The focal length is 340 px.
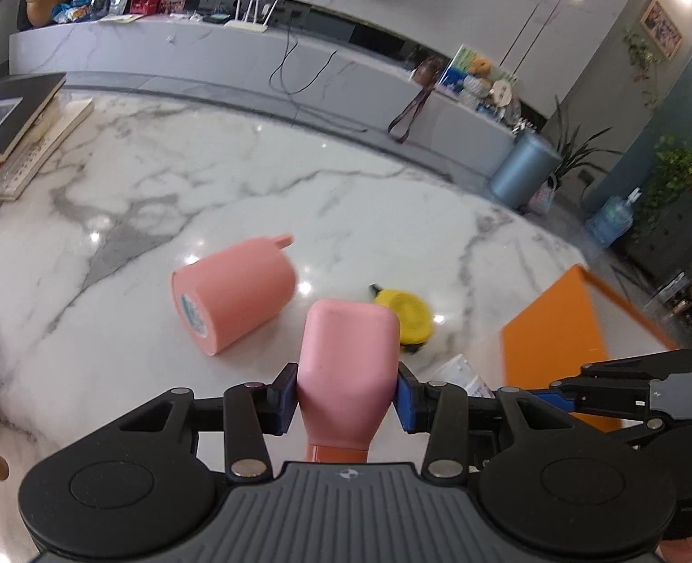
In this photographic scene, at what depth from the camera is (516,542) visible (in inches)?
1.42

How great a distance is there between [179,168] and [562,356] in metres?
0.419

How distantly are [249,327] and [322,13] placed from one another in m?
1.791

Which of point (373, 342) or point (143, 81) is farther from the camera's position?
point (143, 81)

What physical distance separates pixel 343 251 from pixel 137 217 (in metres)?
0.202

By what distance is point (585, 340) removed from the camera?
0.710 ft

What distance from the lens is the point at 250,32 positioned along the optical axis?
1174 millimetres

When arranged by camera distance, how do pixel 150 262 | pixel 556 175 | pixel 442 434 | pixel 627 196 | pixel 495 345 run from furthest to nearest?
pixel 627 196 → pixel 556 175 → pixel 495 345 → pixel 150 262 → pixel 442 434

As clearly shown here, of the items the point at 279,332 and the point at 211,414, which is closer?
the point at 211,414

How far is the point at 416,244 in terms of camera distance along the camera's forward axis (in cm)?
38.0

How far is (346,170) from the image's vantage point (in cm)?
42.4

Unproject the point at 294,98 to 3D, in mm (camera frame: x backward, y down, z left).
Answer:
(-1453, -894, 252)

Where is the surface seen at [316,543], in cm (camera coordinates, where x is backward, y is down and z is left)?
(-4.0, 4.0, 0.5)

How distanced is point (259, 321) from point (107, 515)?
178 millimetres

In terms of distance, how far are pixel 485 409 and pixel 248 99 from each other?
5.324 ft

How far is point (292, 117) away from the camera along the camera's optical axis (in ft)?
4.474

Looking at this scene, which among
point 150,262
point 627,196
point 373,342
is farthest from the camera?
point 627,196

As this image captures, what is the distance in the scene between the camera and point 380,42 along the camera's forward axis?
144.0 cm

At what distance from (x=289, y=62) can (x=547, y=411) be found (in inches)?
65.00

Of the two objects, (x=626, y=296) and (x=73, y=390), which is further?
(x=626, y=296)

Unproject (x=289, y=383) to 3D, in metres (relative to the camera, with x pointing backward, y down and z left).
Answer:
(-0.122, 0.039, 0.022)

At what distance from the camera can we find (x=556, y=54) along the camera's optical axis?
131.7cm

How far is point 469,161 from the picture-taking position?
5.597 ft
